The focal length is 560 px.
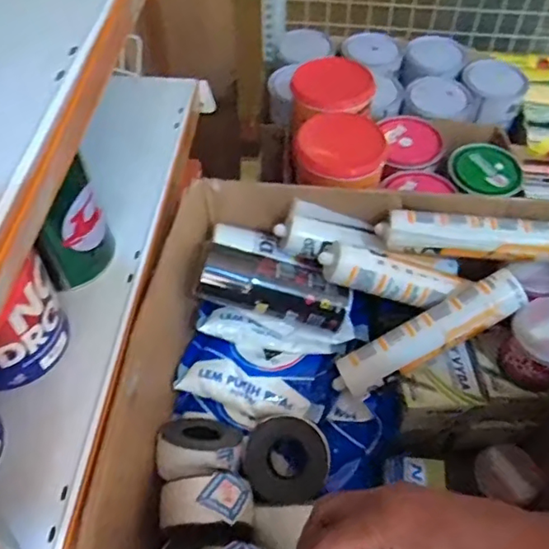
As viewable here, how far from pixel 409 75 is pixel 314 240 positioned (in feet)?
1.746

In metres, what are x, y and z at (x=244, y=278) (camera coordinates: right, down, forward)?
(-0.032, 0.004, 0.607)

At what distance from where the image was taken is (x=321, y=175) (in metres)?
0.676

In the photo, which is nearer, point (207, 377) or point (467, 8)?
point (207, 377)

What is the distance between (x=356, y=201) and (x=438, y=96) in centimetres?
41.0

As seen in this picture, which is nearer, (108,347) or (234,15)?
(108,347)

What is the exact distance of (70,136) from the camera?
0.387m

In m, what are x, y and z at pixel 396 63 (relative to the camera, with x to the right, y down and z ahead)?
(0.220, -0.381, 1.030)

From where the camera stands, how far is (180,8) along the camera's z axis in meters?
1.503

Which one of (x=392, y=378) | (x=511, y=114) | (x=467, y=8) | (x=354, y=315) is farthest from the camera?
(x=467, y=8)

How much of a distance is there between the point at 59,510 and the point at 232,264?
291mm

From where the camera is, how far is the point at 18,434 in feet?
1.533

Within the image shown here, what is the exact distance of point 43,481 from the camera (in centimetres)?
43.7

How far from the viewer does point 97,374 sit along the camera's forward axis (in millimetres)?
500

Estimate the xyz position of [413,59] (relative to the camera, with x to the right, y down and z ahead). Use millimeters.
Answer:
(249, -384, 1019)

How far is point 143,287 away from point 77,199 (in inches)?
4.07

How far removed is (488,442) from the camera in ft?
2.273

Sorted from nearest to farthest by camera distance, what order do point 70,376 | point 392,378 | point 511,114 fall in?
point 70,376 < point 392,378 < point 511,114

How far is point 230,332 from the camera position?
2.158ft

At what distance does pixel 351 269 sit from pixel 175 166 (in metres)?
0.243

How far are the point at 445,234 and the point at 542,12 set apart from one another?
1374 millimetres

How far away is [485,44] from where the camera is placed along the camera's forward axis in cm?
163.9

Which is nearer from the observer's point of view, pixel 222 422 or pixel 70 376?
pixel 70 376
